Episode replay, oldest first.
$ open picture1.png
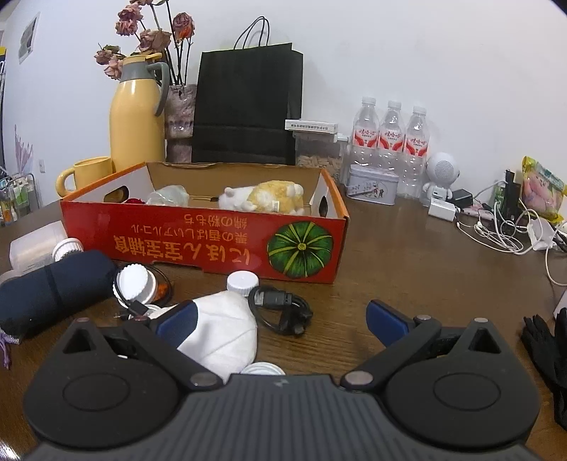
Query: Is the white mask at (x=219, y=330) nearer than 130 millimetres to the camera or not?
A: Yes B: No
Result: B
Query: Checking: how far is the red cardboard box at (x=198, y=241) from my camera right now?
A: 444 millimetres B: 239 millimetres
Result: B
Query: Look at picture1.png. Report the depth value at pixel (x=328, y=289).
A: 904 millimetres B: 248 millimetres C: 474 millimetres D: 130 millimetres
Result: B
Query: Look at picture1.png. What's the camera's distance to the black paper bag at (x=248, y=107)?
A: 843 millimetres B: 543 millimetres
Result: B
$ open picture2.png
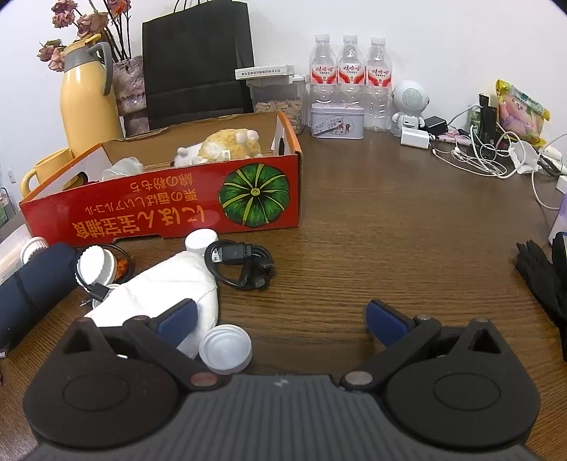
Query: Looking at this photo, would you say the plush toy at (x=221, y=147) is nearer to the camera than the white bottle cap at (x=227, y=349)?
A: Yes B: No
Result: B
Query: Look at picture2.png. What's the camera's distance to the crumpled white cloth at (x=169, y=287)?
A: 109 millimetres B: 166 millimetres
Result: B
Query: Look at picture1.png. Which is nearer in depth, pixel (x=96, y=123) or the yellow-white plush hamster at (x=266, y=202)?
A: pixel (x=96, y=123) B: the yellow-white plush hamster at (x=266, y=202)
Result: B
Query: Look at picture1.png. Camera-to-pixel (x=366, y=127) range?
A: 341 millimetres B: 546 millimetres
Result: B
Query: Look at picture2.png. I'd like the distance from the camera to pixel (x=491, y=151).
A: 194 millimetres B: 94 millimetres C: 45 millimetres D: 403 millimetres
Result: D
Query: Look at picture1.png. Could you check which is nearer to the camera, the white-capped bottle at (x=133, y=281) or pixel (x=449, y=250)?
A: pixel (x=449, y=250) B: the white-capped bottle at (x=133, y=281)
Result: B
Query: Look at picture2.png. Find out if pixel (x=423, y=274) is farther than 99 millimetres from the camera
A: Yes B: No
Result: A
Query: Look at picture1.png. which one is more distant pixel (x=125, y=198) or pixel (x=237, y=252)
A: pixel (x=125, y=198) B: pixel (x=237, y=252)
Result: A
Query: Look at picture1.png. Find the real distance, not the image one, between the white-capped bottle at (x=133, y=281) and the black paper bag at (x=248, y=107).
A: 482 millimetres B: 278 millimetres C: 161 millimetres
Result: A
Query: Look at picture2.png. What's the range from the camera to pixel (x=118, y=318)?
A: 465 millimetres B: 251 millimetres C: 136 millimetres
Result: C
